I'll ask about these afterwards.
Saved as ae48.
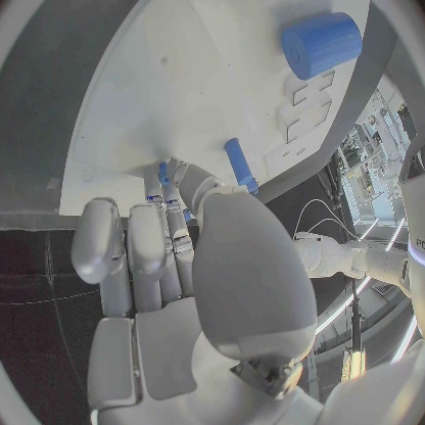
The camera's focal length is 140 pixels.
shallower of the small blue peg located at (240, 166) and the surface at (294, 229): the small blue peg located at (240, 166)
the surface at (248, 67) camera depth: 80 mm
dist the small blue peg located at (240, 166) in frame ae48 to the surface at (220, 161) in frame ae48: 57 mm
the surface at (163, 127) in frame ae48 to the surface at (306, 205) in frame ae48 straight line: 799 mm
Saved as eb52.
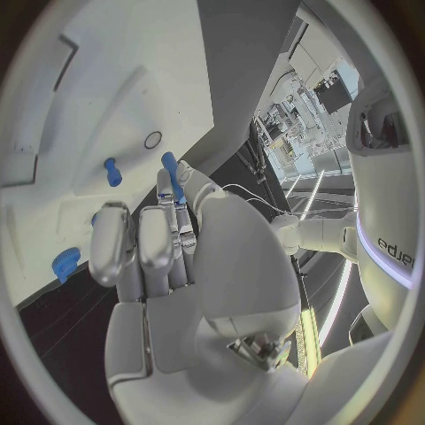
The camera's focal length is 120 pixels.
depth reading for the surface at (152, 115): 92 mm
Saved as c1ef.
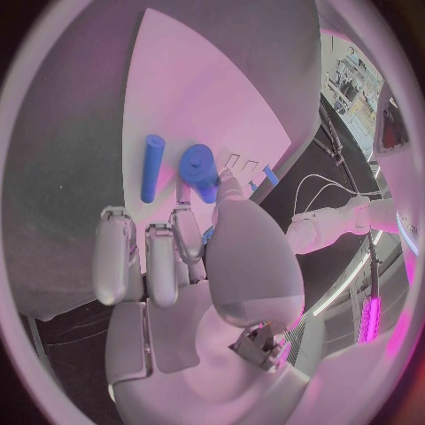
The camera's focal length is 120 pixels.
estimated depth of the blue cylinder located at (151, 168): 79 mm
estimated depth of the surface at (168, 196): 137 mm
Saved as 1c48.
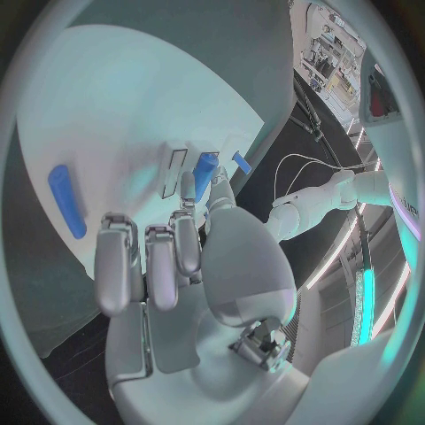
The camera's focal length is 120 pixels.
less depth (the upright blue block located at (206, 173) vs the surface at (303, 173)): the upright blue block located at (206, 173)
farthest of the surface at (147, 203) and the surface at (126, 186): the surface at (147, 203)
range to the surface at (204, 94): 92 mm
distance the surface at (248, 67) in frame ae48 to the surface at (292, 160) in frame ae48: 253 mm
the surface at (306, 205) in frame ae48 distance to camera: 664 mm
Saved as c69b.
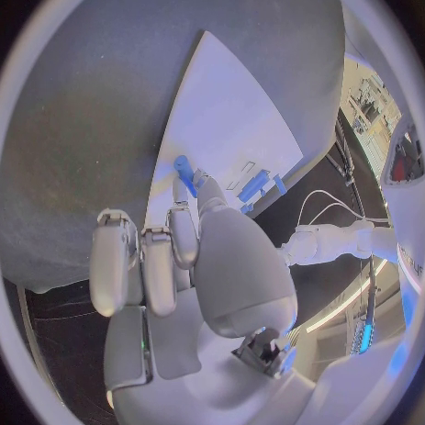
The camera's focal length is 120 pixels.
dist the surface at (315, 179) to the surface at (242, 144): 721 mm
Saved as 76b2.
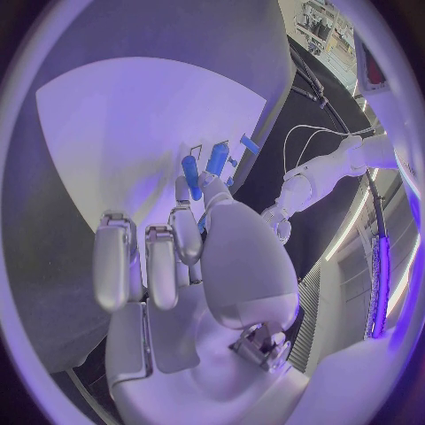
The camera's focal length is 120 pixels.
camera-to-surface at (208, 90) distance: 99 mm
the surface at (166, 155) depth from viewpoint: 109 mm
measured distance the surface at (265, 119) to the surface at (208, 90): 357 mm
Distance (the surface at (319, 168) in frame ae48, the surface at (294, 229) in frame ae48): 288 mm
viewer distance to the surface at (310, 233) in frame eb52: 314 mm
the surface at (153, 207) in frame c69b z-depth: 155 mm
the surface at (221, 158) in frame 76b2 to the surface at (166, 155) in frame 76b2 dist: 74 mm
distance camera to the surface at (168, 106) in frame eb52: 99 mm
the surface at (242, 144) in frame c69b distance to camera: 141 mm
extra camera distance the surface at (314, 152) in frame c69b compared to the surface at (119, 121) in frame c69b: 282 mm
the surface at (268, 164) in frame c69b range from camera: 221 mm
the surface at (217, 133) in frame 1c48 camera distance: 151 mm
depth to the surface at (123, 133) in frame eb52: 81 mm
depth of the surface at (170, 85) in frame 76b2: 68 mm
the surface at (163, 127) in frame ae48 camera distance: 100 mm
